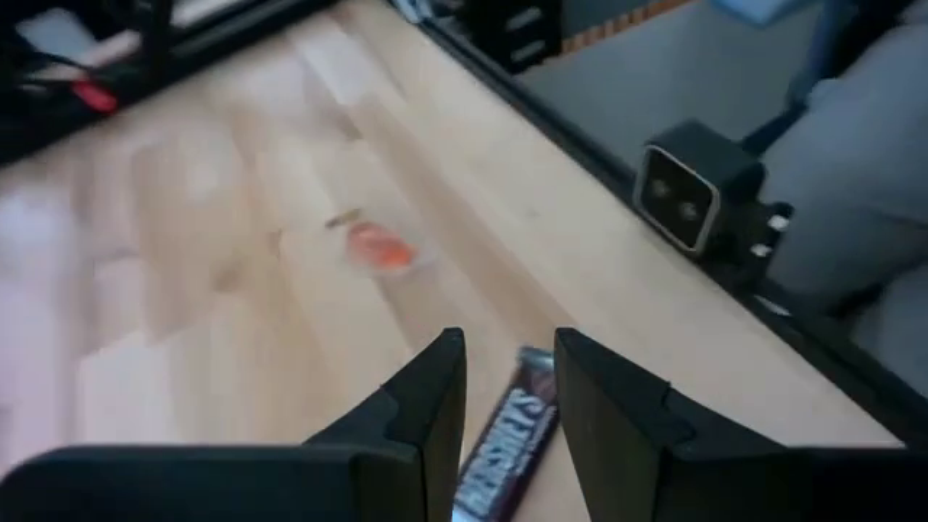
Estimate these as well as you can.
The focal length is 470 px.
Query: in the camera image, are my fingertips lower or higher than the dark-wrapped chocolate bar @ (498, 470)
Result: In the camera image, the fingertips appear higher than the dark-wrapped chocolate bar @ (498, 470).
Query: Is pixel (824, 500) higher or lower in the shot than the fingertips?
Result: Pixel (824, 500) is lower in the shot.
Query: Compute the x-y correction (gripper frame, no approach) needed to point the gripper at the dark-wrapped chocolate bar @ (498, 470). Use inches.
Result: You'd move 0.1in to the right and 3.4in down.
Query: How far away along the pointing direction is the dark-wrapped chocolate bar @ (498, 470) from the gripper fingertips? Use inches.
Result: 2.1in more.
